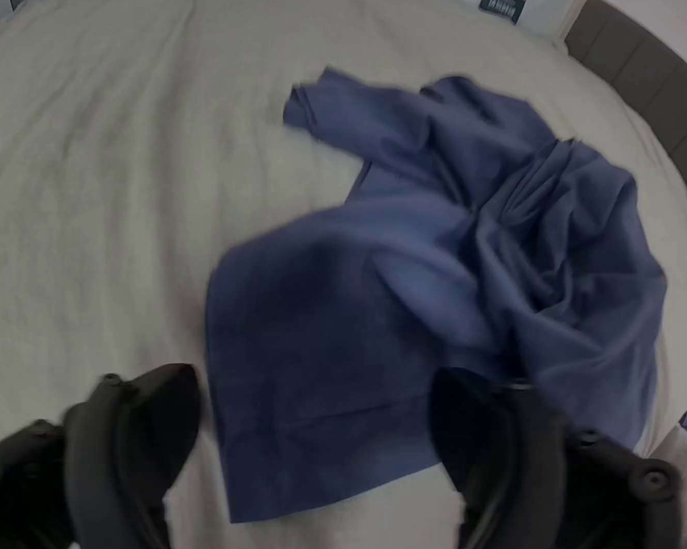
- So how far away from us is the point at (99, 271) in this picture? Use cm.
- 11.3 centimeters
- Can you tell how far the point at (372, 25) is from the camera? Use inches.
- 11.2 inches
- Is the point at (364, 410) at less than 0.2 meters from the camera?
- yes
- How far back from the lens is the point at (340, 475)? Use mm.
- 111 millimeters
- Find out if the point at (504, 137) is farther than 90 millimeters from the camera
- yes
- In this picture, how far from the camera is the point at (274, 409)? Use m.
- 0.116 meters
